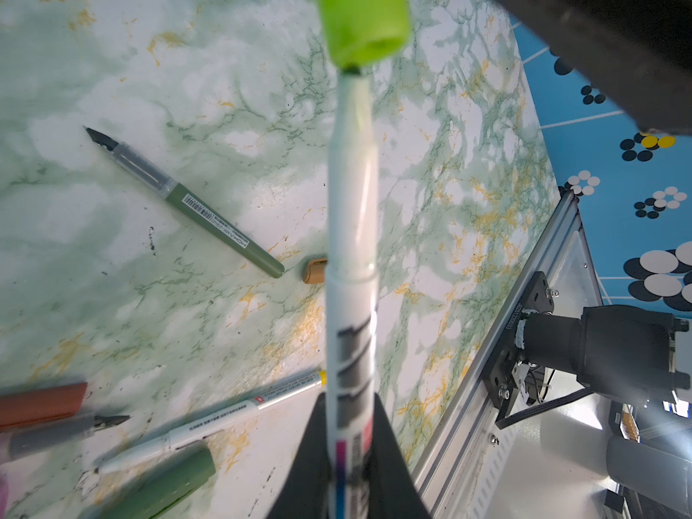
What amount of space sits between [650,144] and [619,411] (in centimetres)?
50.0

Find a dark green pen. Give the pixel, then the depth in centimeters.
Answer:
[201, 219], 16.5 centimeters

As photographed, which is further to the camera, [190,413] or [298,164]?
[298,164]

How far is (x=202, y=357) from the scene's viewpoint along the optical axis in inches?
6.87

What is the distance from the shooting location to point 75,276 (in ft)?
0.464

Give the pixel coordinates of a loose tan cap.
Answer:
(314, 269)

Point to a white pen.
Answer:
(351, 202)

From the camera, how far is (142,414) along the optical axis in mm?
159

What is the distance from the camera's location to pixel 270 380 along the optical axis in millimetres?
200

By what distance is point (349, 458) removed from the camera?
0.065m

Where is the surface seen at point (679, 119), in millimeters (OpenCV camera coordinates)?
(57, -22, 48)

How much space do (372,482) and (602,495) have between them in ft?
2.574

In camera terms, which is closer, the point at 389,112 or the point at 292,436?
the point at 292,436

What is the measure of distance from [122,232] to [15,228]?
0.038 m

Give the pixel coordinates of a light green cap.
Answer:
[364, 31]

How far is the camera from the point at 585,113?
46.6 centimetres

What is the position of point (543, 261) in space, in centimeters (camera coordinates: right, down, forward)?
(30.7, 0.2, 45.3)

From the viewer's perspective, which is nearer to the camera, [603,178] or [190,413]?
[190,413]

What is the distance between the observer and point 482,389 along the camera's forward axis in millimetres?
349

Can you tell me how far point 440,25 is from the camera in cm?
31.3

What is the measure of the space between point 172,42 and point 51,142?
8.2cm
